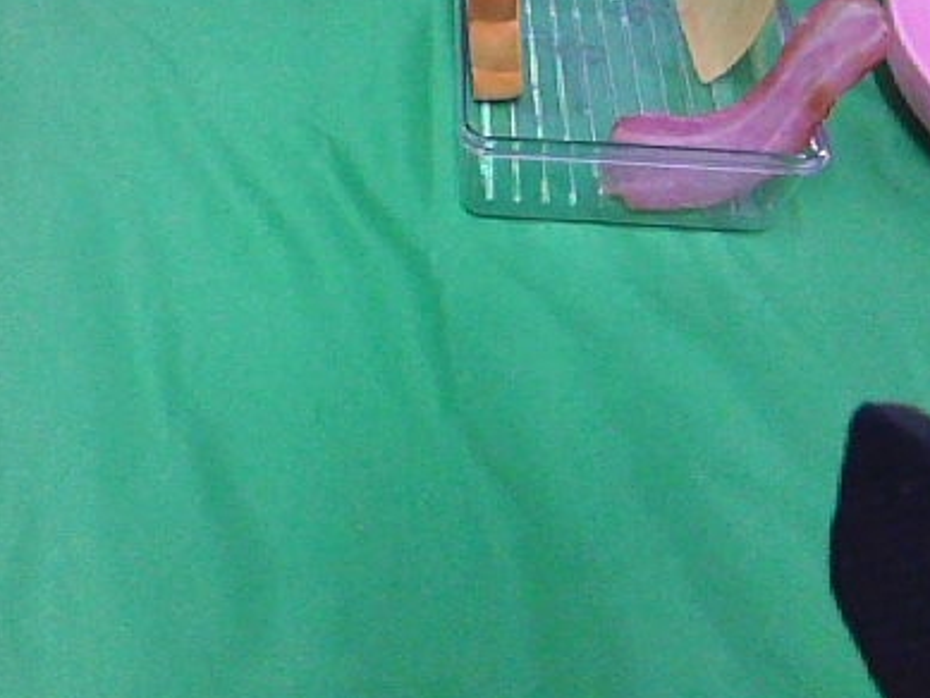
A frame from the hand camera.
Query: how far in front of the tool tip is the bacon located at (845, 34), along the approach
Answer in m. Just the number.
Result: 0.315
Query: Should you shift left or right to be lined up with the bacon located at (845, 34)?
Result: right
